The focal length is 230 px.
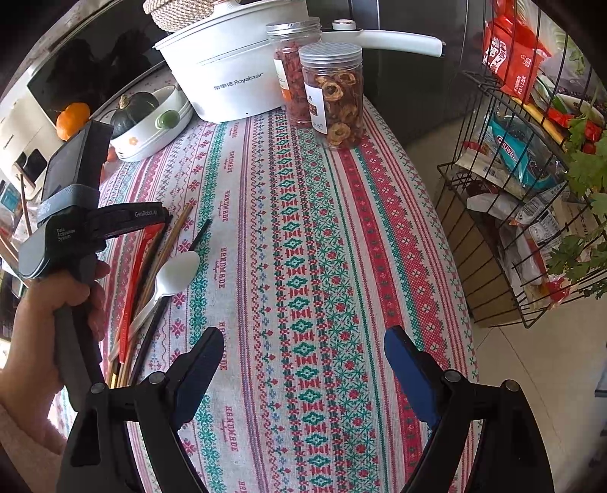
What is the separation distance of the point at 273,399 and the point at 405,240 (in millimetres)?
163

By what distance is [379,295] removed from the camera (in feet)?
0.556

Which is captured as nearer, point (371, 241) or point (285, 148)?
point (371, 241)

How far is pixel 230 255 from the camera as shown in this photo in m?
0.206

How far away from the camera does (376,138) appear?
0.776 feet

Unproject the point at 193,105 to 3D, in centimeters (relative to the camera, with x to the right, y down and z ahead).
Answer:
(-17.4, -25.1, 27.1)

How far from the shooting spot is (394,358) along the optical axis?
97 mm

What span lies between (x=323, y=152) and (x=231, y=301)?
185 millimetres

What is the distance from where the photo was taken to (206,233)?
22.2cm

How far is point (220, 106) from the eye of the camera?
25.1 centimetres

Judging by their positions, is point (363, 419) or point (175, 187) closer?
point (363, 419)

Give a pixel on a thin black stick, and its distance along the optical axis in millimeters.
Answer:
(201,235), 220 millimeters

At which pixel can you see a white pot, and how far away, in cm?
(227, 76), 20.3 cm

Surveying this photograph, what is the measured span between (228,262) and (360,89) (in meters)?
0.208

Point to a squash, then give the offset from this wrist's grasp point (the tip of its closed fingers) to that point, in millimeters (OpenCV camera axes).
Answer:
(131, 112), offset (-278, -284, 103)

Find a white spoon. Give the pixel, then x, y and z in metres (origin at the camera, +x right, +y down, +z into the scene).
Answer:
(176, 274), at (-0.120, 0.007, 0.194)

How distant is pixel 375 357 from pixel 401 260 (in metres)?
0.078

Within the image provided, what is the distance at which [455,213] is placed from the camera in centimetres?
33.2

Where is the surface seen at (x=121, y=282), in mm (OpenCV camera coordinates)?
(-222, 19, 218)

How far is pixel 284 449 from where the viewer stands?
0.440 ft

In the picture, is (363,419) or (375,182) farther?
(375,182)
